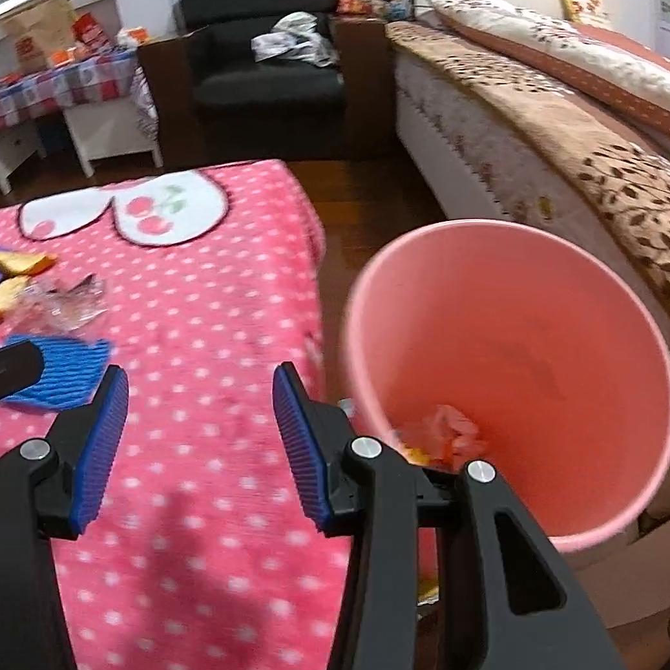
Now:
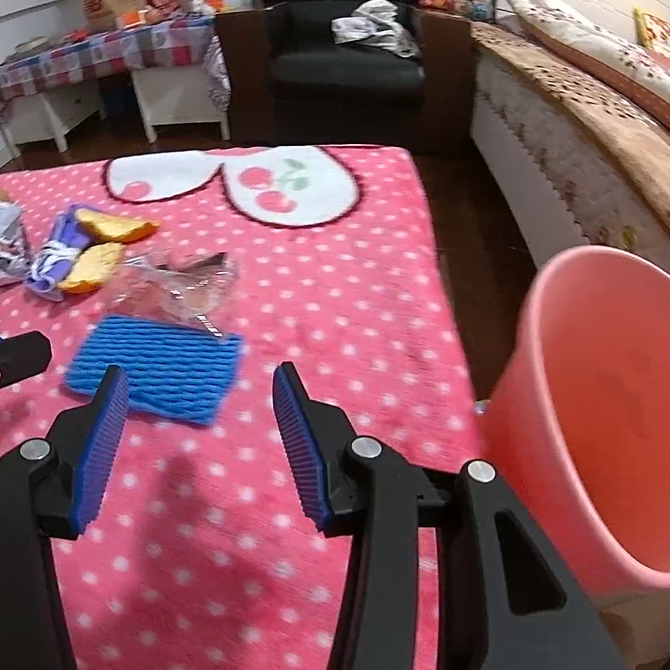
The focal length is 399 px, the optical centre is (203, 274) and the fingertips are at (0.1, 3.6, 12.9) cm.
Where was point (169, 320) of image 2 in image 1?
[54, 334]
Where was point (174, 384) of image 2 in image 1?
[54, 382]
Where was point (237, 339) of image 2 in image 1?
[106, 343]
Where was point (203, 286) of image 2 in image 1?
[77, 303]
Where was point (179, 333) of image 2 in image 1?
[60, 343]
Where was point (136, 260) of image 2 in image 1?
[30, 288]
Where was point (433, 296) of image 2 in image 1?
[278, 289]
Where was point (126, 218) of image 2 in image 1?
[32, 254]
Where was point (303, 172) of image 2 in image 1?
[181, 196]
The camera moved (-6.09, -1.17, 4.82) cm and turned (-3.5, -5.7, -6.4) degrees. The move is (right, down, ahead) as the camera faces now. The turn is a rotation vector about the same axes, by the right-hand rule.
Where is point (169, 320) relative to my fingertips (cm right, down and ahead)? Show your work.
In image 1: (54, 334)
Lens distortion: too large to triangulate
Depth by eye ≈ 22.9 cm
Right of the camera = (x − centre x) × depth / focal length = (169 − 203) × 22.9 / 399 = -2.0 cm
Down from the camera = (y − centre y) × depth / focal length = (320 − 274) × 22.9 / 399 = 2.6 cm
From the fingertips = (right, down, depth) − fingertips = (-2.0, 2.6, 22.9) − (0.1, 3.6, 12.9) = (-2.1, -1.0, 10.0) cm
Would closing now pinch that exact spot? no
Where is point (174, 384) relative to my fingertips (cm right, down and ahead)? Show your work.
In image 1: (54, 382)
Lens distortion: too large to triangulate
Depth by eye ≈ 19.6 cm
Right of the camera = (x − centre x) × depth / focal length = (174 − 203) × 19.6 / 399 = -1.4 cm
Down from the camera = (y − centre y) × depth / focal length = (384 − 274) × 19.6 / 399 = 5.4 cm
From the fingertips = (right, down, depth) − fingertips = (-1.4, 5.4, 19.6) − (0.1, 3.6, 12.9) = (-1.5, 1.8, 6.7) cm
Would closing now pinch that exact spot? no
